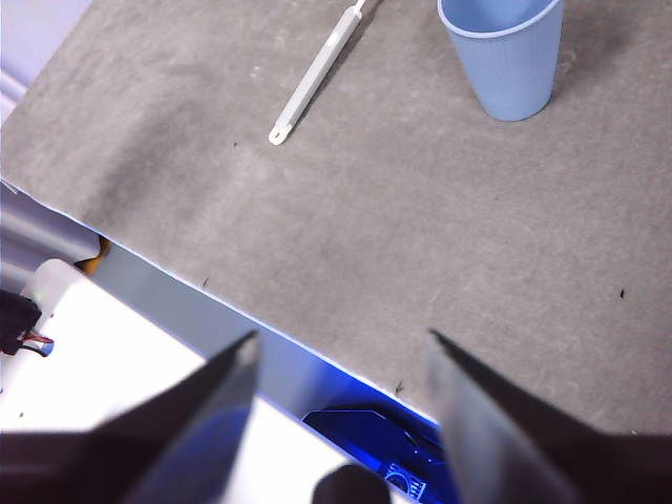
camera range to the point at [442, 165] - 0.402 metres
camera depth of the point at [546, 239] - 0.342 metres
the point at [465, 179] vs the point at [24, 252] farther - The point at [24, 252]
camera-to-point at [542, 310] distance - 0.325 metres
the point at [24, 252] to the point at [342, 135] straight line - 1.488 metres
